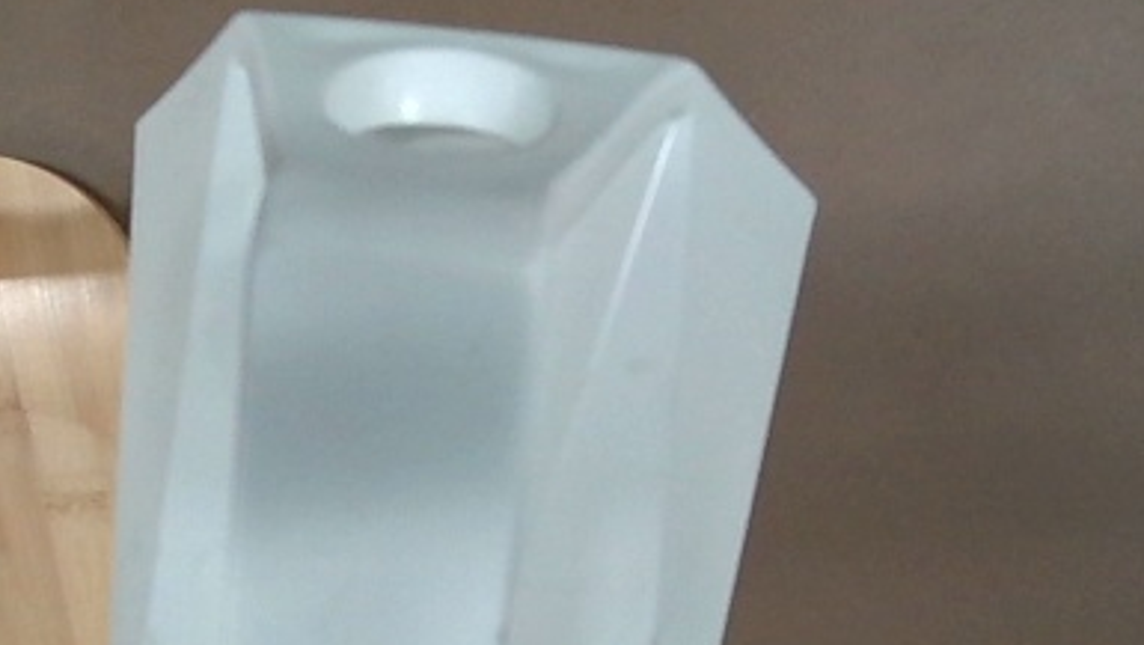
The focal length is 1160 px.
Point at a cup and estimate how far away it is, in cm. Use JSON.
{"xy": [441, 569], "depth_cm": 11.4}
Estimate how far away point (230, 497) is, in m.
0.115
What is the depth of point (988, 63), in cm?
41.8
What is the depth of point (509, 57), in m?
0.131
